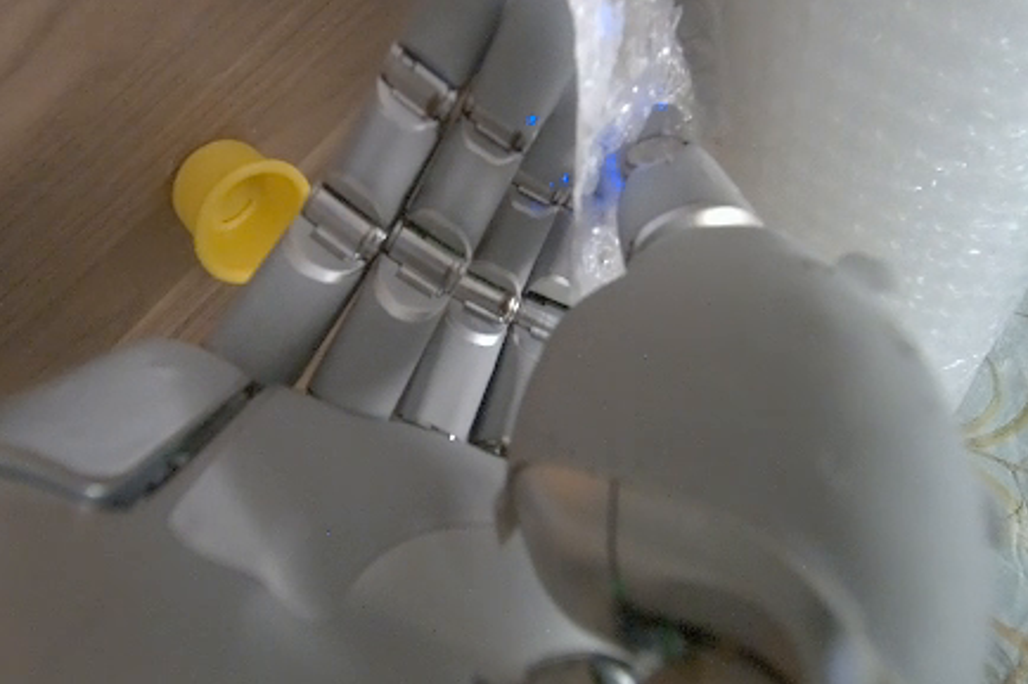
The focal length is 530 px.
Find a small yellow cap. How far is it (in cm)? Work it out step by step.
Pixel: (211, 204)
Endpoints: (194, 250), (263, 156)
Apparent size = sqrt((263 - 194)^2 + (250 - 156)^2) = 117 px
Physical size ≈ 4.4 cm
Distance from the camera = focal length * physical size / apparent size = 530 * 4.4 / 117 = 19.9 cm
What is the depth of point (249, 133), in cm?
24.4
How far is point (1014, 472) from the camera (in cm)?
42.5
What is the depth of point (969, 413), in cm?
44.4
